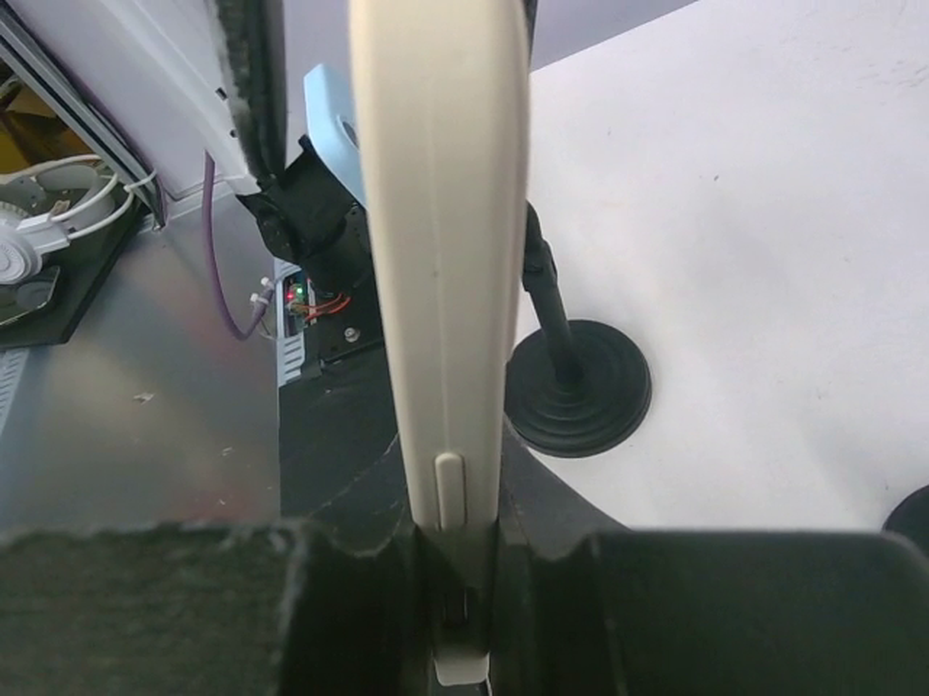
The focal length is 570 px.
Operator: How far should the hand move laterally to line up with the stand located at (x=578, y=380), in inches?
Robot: right by 3.2 inches
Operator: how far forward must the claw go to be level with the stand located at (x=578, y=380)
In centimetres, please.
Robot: 16.4 centimetres
